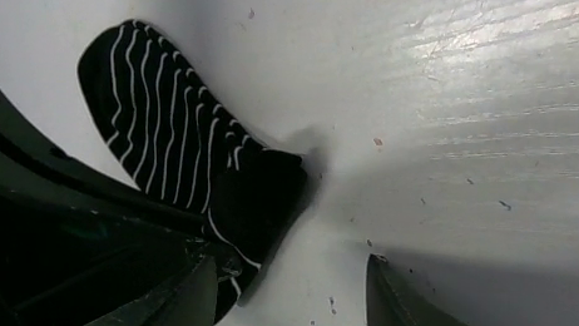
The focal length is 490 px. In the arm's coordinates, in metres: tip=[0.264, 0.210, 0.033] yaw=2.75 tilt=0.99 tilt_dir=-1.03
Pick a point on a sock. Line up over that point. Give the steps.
Sock: at (173, 137)
Going straight down, the gripper lands at: (344, 251)
Offset right in the picture ≈ -0.098 m
Offset up in the picture ≈ 0.023 m
Picture right, in the arm's axes = (cos(yaw), sin(yaw)) = (cos(2.75), sin(2.75)) = (-0.924, 0.382)
Picture up, in the arm's axes = (-sin(yaw), cos(yaw)) = (-0.382, -0.924)
Move = offset right × picture right + offset up × picture up = -0.098 × (-0.924, 0.382) + 0.023 × (-0.382, -0.924) = (0.082, -0.059) m
Goal = tip + move = (0.264, 0.210) + (0.082, -0.059) = (0.346, 0.151) m
Distance to move = √(0.082² + (-0.059)²) = 0.101 m
Lined up already (within 0.02 m)? 0.101 ≥ 0.02, so no
